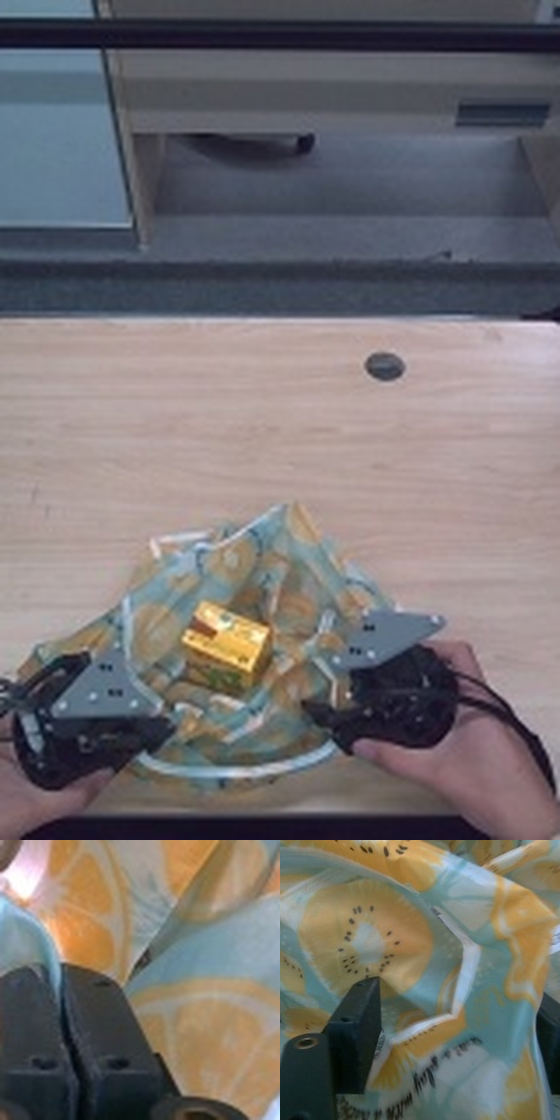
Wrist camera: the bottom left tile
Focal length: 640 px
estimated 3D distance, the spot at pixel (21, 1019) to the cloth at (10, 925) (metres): 0.025
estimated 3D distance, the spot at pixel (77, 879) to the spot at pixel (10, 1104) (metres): 0.060
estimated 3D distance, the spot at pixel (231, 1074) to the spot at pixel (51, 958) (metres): 0.035
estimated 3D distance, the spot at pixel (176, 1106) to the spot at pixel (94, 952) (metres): 0.050
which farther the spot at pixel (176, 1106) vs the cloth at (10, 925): cloth at (10, 925)
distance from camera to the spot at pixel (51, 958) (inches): 4.2
